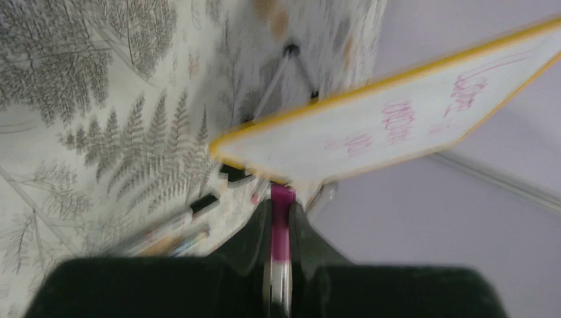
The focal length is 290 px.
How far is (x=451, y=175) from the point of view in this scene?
903mm

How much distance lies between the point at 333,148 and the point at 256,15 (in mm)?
153

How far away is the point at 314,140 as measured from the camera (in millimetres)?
268

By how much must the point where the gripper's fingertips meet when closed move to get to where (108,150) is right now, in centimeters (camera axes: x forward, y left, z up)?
(2.9, 10.7, 2.6)

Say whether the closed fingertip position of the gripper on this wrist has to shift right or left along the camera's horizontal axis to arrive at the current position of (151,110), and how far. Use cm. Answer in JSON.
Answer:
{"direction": "left", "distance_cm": 8.7}

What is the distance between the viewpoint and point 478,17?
1.717 ft

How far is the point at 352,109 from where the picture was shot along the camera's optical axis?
0.708 feet

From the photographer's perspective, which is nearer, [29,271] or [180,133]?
[29,271]

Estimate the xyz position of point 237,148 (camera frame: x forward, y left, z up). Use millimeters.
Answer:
(239, 37, 12)

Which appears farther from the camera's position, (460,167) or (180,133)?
(460,167)

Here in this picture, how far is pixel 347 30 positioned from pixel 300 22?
0.584 ft

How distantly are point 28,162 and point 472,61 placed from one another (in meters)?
0.26

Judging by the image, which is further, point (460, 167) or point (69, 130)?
point (460, 167)

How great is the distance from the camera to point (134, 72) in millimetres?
169

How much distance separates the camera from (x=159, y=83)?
188 mm

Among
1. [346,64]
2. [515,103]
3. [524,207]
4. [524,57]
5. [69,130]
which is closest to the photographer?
[69,130]

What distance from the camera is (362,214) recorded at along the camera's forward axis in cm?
89.7

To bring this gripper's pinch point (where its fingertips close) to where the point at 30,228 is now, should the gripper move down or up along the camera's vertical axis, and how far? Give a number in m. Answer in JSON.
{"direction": "down", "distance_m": 0.018}

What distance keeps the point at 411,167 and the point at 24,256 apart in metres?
0.96

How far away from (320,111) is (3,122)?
0.565ft

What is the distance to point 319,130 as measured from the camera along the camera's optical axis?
245mm

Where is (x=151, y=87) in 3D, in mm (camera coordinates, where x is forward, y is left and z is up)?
(184, 85, 48)

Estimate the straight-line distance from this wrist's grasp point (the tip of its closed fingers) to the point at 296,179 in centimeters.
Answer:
29.3

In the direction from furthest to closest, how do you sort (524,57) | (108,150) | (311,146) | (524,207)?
(524,207) → (311,146) → (524,57) → (108,150)

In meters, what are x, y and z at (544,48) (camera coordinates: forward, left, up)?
(0.189, -0.176, 0.077)

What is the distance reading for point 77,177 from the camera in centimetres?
16.7

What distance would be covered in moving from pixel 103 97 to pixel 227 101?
0.382 ft
